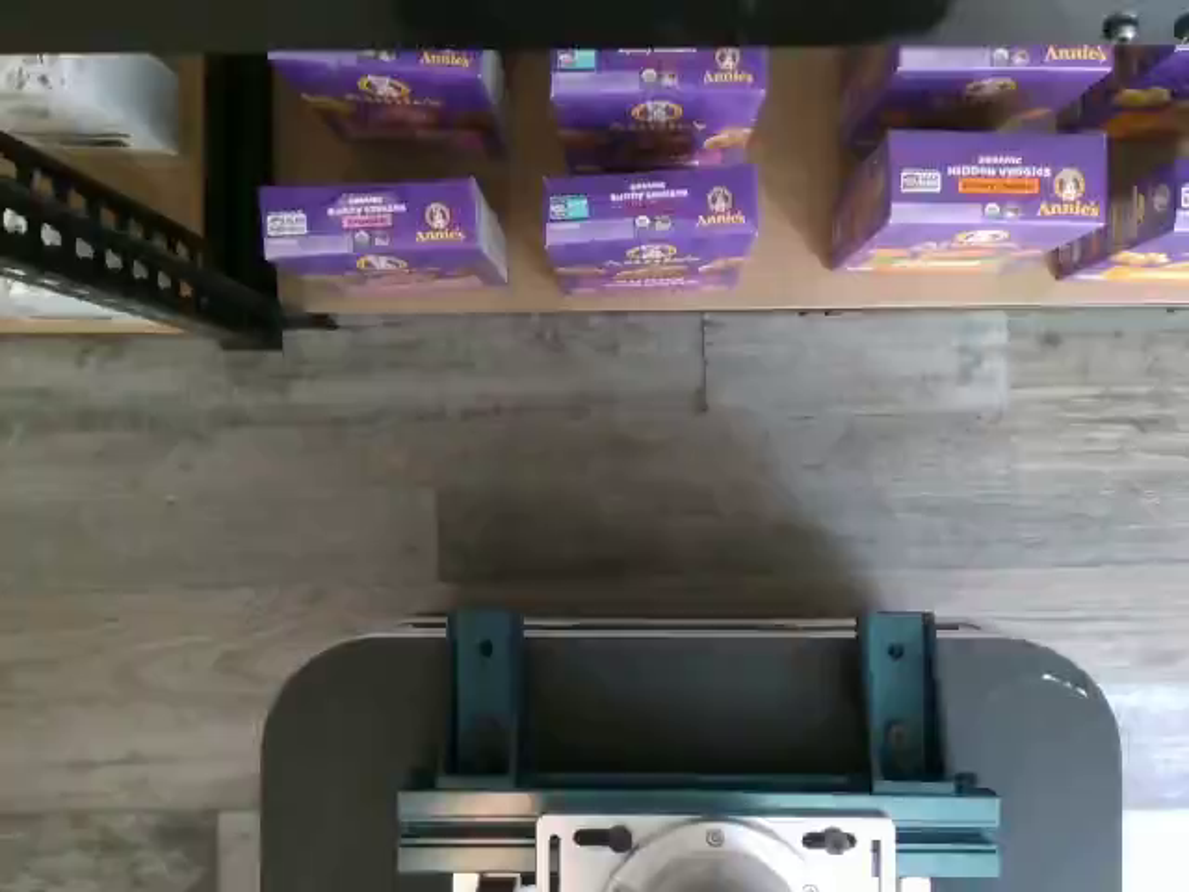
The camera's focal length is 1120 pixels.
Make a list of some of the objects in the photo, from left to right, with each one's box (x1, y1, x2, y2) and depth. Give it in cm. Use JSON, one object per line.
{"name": "white package", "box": [0, 54, 178, 154], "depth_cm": 80.2}
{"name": "white package", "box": [0, 279, 139, 321], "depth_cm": 83.5}
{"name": "purple macaroni box", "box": [260, 178, 507, 290], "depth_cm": 72.3}
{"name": "purple macaroni box", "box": [269, 50, 503, 154], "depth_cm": 80.4}
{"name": "purple macaroni box", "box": [544, 165, 758, 292], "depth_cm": 72.1}
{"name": "purple macaroni box", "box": [550, 46, 767, 173], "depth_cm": 76.0}
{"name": "purple macaroni box", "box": [834, 130, 1107, 273], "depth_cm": 71.8}
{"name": "purple macaroni box", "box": [840, 45, 1111, 149], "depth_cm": 77.8}
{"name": "purple macaroni box", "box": [1053, 160, 1189, 282], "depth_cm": 76.7}
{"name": "purple macaroni box", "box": [1063, 45, 1189, 138], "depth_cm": 81.1}

